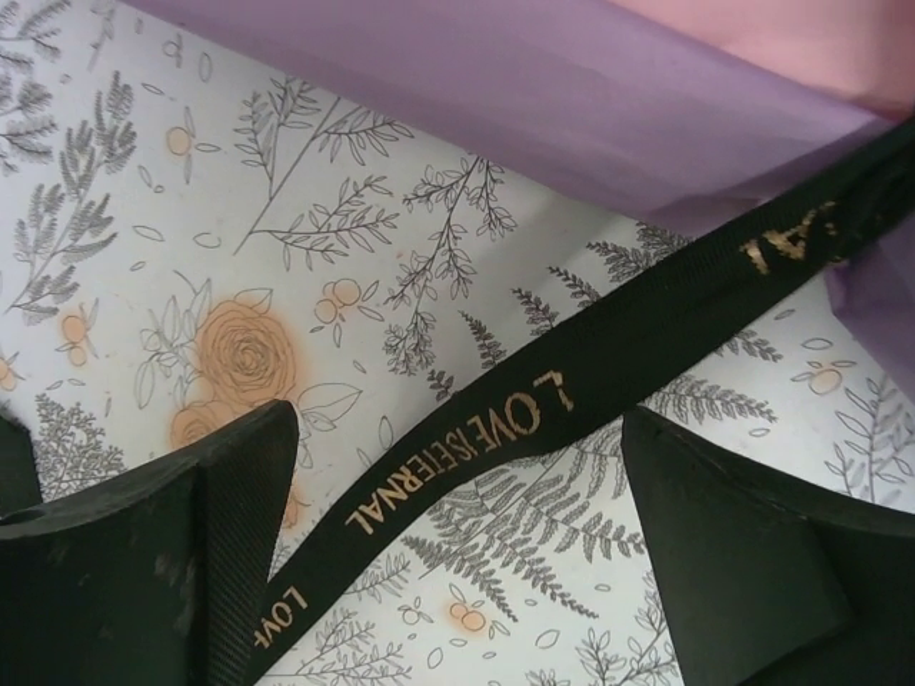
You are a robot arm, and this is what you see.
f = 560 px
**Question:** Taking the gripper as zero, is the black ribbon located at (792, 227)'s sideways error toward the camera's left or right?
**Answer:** Right

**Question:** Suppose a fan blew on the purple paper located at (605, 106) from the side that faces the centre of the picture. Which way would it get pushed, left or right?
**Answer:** Right

